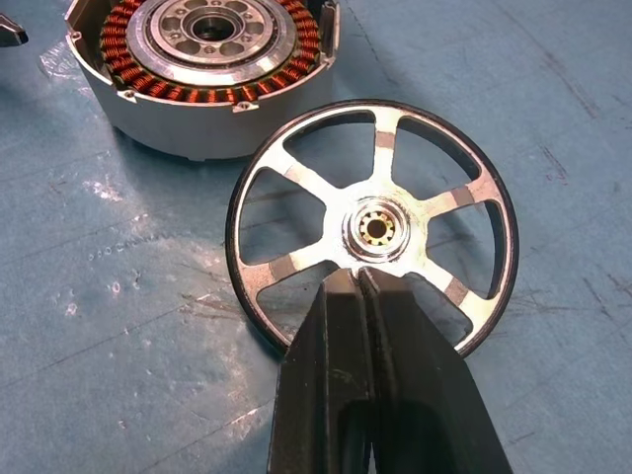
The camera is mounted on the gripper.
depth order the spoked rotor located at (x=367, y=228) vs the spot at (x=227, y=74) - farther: spot at (x=227, y=74)
